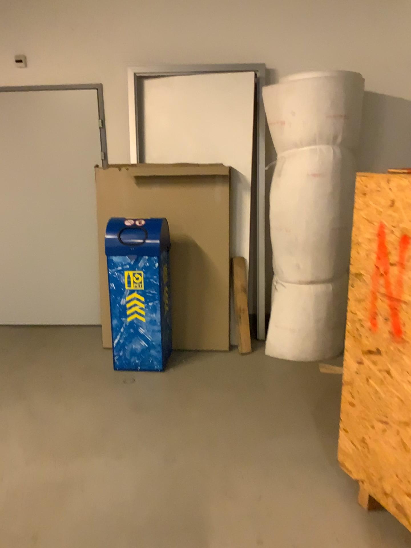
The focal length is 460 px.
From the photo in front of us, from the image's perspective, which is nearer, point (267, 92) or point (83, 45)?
point (267, 92)

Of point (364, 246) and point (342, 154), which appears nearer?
point (364, 246)

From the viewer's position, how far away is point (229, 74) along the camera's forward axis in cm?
343

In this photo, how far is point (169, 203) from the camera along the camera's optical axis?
3.44 m

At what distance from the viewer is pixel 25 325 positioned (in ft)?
13.6

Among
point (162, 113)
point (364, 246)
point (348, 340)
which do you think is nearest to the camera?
point (364, 246)

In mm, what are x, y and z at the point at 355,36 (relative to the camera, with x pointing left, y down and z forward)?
(-1141, -1753, 3457)

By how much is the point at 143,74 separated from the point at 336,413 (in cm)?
282

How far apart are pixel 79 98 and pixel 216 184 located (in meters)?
1.35

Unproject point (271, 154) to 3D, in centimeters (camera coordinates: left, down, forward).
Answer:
(-49, -83, 333)

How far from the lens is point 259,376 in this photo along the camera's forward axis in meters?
3.15

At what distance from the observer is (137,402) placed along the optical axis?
285cm

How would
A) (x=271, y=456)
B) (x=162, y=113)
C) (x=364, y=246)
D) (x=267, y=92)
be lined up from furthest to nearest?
1. (x=162, y=113)
2. (x=267, y=92)
3. (x=271, y=456)
4. (x=364, y=246)

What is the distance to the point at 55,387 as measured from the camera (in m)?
3.04

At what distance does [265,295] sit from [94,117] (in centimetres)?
198

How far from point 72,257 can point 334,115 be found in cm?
241

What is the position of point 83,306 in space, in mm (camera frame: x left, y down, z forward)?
(1084, 341, 4086)

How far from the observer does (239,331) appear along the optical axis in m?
3.53

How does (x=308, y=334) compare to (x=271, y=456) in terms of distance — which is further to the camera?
(x=308, y=334)

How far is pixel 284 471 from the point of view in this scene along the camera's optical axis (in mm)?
2205

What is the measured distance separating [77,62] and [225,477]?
3182 mm

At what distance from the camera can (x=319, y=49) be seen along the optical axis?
348 cm

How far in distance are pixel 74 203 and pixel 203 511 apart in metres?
2.71
